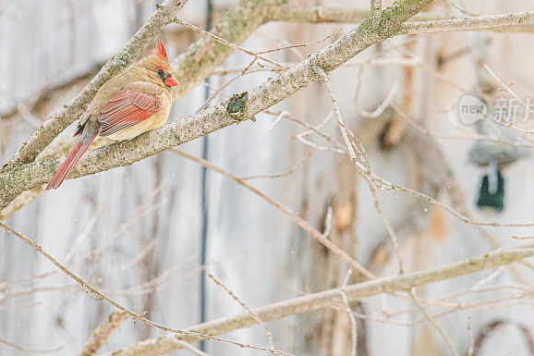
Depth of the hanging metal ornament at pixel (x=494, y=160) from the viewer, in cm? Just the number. 160.8
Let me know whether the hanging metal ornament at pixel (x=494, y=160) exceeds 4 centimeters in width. yep
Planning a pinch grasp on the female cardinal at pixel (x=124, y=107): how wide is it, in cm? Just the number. 6.7
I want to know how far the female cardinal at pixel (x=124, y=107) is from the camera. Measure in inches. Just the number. 44.9
